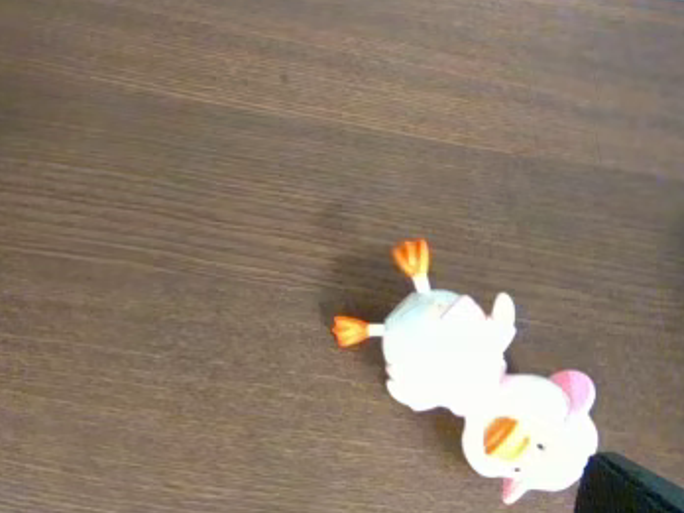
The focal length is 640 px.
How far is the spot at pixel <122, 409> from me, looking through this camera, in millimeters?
299
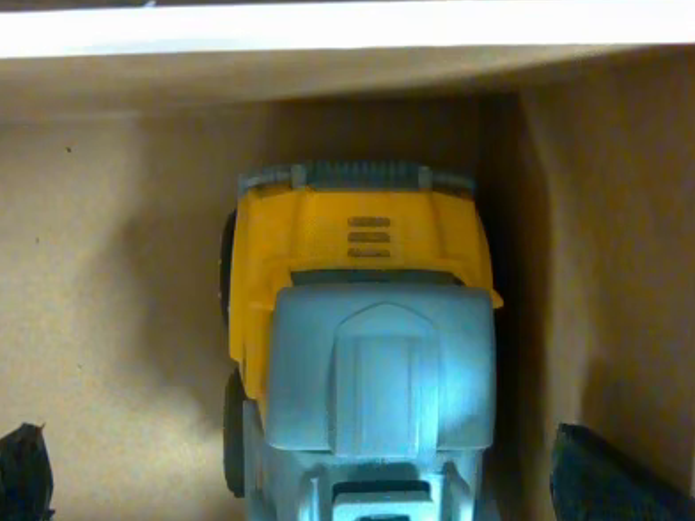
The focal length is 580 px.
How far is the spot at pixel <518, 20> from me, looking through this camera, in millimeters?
59
